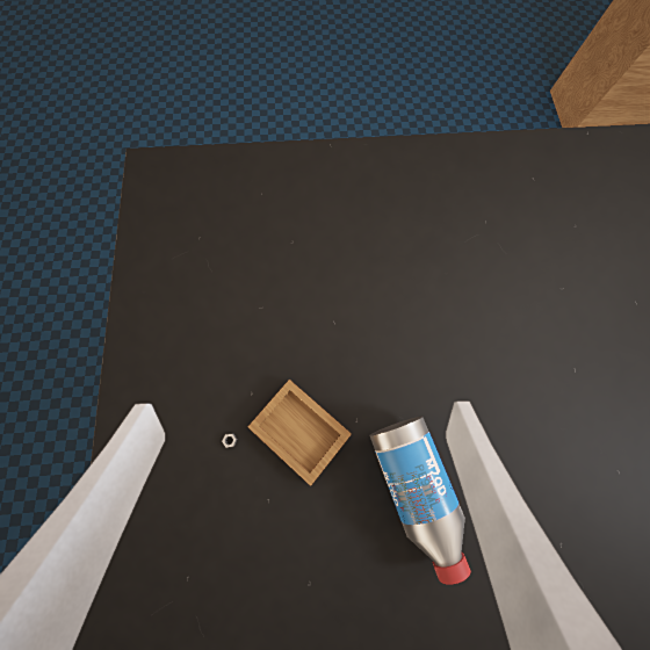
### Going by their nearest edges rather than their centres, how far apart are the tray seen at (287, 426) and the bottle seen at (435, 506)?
19mm.

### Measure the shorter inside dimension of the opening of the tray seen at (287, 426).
49mm.

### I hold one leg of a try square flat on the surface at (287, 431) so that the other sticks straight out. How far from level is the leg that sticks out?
90 degrees.

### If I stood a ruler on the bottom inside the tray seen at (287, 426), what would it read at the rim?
9mm.

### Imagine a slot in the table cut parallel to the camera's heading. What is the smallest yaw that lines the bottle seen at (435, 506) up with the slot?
22 degrees.

